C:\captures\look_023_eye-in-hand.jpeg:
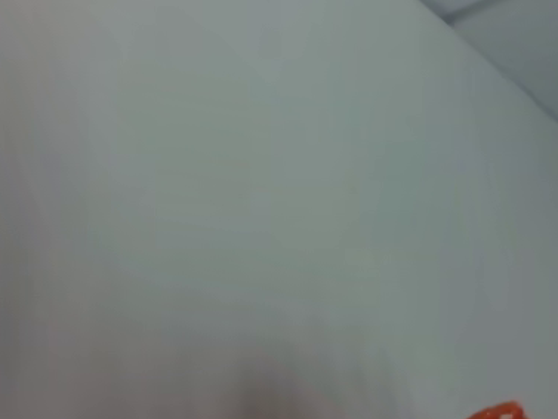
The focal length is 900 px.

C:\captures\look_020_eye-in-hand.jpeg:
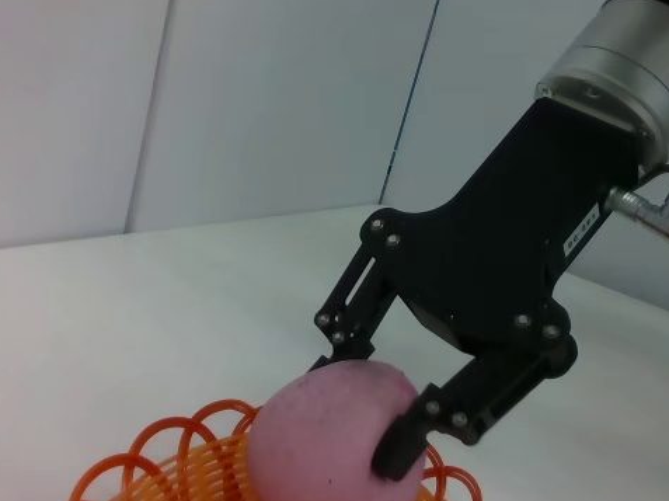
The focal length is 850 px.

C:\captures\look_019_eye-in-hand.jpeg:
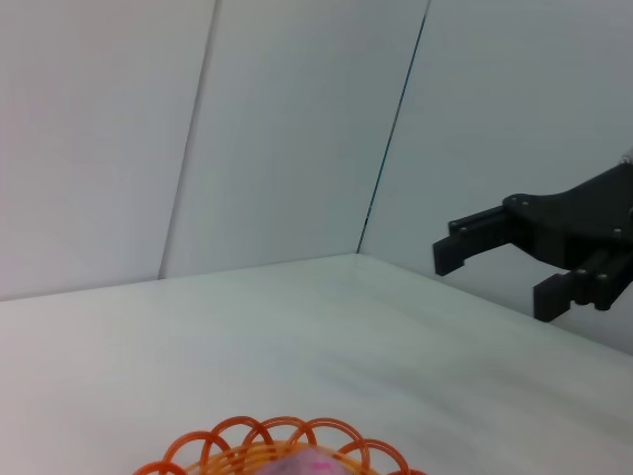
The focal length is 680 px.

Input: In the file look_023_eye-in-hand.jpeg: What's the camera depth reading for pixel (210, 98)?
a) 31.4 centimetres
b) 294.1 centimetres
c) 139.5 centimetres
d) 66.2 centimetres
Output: a
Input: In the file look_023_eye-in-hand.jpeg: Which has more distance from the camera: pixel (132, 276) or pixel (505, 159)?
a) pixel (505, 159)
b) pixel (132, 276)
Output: a
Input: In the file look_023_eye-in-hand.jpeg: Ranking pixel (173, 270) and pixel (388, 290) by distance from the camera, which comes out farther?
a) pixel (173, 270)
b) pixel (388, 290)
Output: b
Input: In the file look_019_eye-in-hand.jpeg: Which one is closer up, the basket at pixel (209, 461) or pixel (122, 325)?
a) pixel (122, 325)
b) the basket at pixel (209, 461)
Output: b
